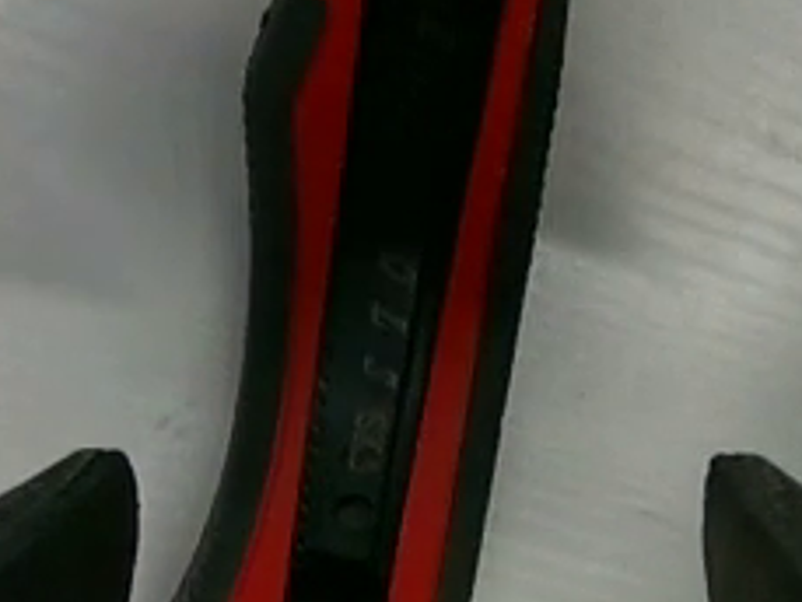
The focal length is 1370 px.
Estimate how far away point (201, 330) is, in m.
0.17
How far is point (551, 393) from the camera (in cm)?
17.9
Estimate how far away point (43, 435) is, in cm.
17.8
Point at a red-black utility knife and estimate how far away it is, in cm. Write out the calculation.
Position in the image: (401, 96)
Endpoints: (253, 231), (523, 274)
Span in pixels = sqrt((523 - 253)^2 + (274 - 231)^2) = 273 px
Actual span ≈ 3.0 cm
Depth = focal length * actual span / span in pixels = 1370 * 3.0 / 273 = 15.1 cm
